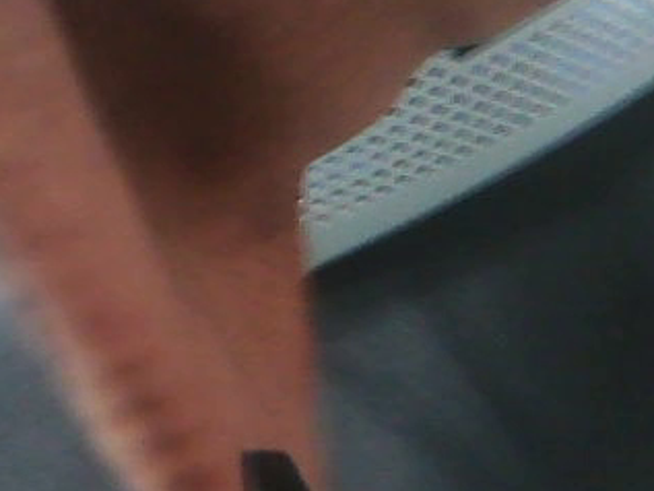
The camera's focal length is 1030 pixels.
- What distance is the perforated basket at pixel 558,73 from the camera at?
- 44.8 cm.
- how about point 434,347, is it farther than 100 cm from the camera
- No.
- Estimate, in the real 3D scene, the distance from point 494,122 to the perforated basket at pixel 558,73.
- 3.5 cm.
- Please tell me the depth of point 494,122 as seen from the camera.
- 44.2 cm.
